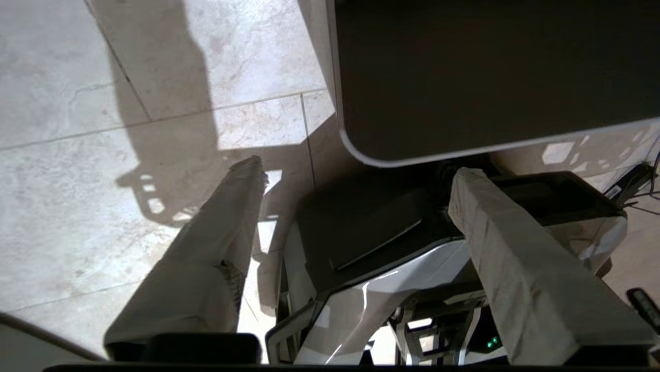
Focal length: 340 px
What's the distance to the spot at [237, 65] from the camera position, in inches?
16.9

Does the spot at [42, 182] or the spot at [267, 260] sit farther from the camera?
spot at [267, 260]

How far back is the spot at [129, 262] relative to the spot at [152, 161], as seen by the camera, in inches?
5.1

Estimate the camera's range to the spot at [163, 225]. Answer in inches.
22.9

